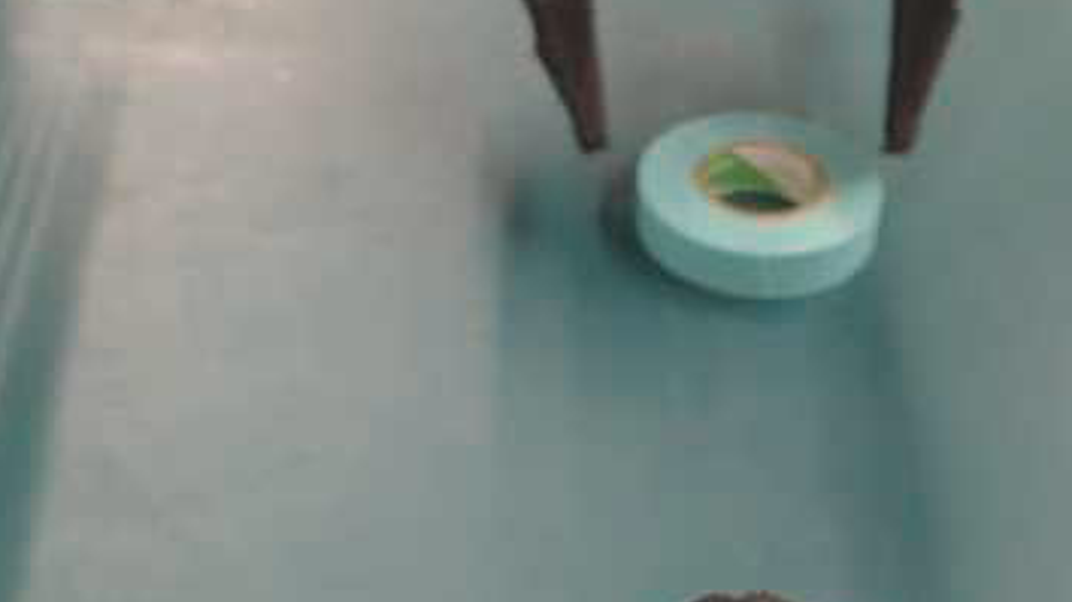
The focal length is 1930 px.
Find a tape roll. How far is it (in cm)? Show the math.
Location: (758, 204)
Opposite edges: (637, 205), (882, 205)
Size in pixels = 882 − 637 = 245 px
Real size ≈ 5.4 cm
Depth = focal length × real size ÷ size in pixels = 1930 × 5.4 ÷ 245 = 42.5 cm
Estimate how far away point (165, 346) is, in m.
0.39
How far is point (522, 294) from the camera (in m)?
0.41
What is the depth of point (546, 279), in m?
0.41
